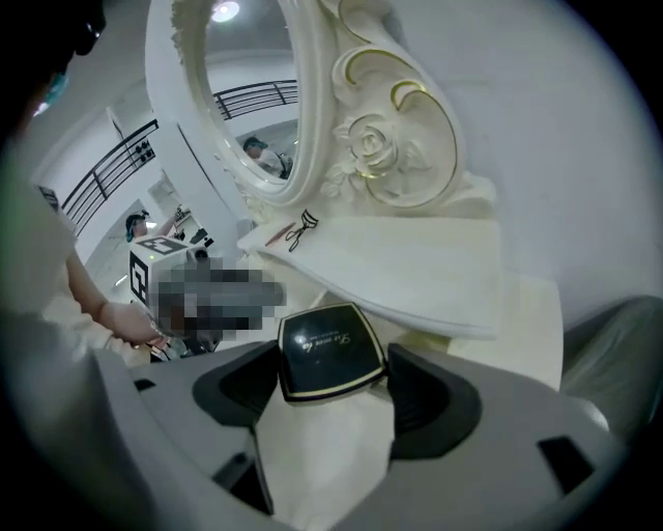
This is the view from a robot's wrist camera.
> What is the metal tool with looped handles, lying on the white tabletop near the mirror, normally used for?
Curling eyelashes
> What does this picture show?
A gripper's jaws are around a dark case with gold trim at a white vanity table with an ornate mirror, while a person's arm and another device are visible on the left.
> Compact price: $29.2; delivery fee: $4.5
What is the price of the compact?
$29.2
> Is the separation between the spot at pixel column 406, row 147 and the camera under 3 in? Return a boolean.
false
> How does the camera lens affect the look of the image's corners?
They are dark, with fisheye distortion
